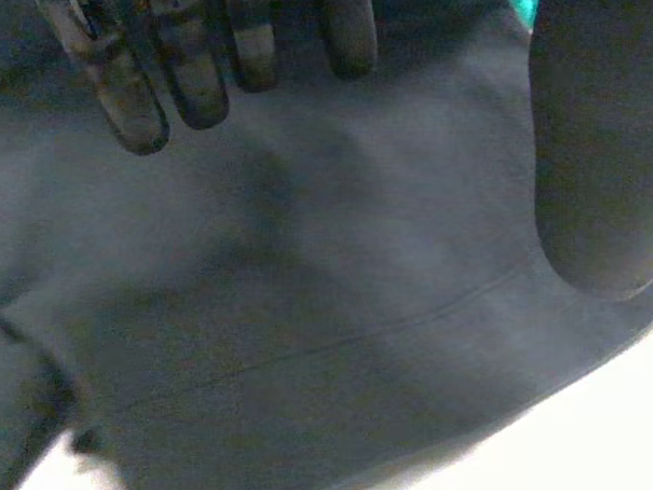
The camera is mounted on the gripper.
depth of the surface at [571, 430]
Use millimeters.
~241 millimeters.
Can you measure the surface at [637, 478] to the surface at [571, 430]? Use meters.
~0.029 meters.
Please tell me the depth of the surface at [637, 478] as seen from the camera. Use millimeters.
~223 millimeters.
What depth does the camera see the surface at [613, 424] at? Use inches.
~9.4 inches.
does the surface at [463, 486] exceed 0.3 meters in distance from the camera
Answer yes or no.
No.
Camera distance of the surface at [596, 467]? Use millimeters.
~229 millimeters.
